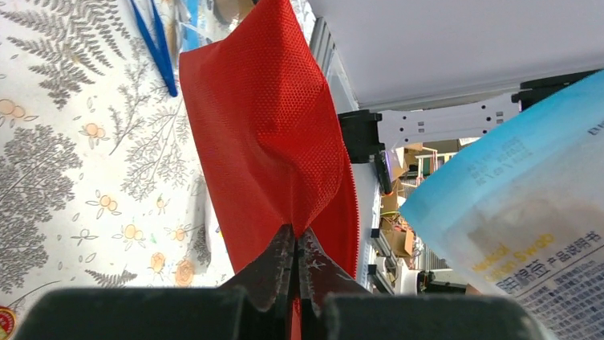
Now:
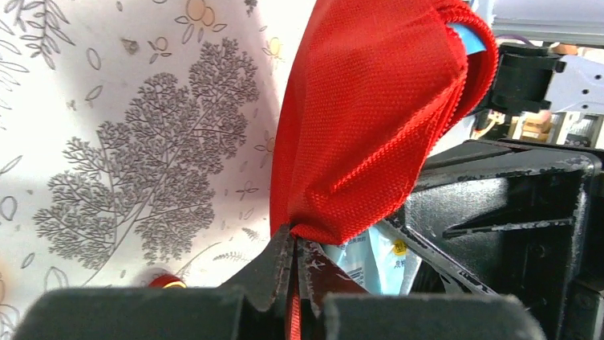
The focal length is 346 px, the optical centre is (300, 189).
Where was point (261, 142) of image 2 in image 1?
[92, 199]
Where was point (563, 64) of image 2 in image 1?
[380, 115]
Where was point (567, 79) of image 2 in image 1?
[386, 124]
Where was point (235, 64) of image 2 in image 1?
[51, 142]
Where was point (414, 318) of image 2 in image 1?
on the gripper
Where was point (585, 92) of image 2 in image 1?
[402, 129]
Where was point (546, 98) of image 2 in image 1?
[380, 141]
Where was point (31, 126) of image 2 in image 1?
out of view
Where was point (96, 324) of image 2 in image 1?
on the gripper
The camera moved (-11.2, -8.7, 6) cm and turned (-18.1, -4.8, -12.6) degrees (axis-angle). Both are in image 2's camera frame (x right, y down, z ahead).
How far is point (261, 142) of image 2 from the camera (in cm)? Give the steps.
Same point in image 1: (92, 199)
Lens distortion: small
Without the rotation = (92, 199) rotated by (18.1, 4.8, 12.6) degrees = (133, 45)
Shift in x = 133 - 261 = -128 px
Pixels from centre = 133 - 300 = -167 px
Depth = (focal length · move right - pixels from centre · move ahead) / shift = (346 · (-11.2) - (-167) · 6) / (-128) = (-3875.2 - (-1002)) / (-128) = -2873.2 / (-128) = 22.4 cm
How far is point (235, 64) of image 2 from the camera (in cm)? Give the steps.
Same point in image 1: (51, 142)
Lens distortion: small
Without the rotation = (51, 142) rotated by (18.1, 4.8, 12.6) degrees = (95, -28)
Shift in x = 95 - 235 = -140 px
Pixels from centre = 95 - 300 = -205 px
Depth = (focal length · move right - pixels from centre · move ahead) / shift = (346 · (-11.2) - (-205) · 6) / (-140) = (-3875.2 - (-1230)) / (-140) = -2645.2 / (-140) = 18.9 cm
